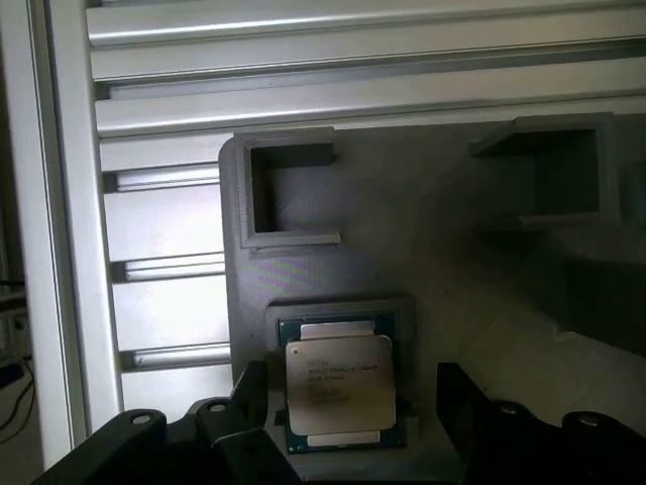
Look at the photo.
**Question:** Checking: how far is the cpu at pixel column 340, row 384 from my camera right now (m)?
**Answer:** 0.152 m

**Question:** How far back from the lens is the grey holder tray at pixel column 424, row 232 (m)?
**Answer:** 0.167 m

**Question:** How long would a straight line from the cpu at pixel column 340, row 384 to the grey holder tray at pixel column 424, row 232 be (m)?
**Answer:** 0.070 m

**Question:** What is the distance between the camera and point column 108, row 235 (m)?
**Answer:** 0.172 m

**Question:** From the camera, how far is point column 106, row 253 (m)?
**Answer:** 0.173 m

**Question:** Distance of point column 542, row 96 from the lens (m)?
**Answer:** 0.174 m

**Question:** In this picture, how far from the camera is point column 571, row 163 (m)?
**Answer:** 0.144 m

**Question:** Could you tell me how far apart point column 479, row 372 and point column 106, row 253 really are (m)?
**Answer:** 0.170 m

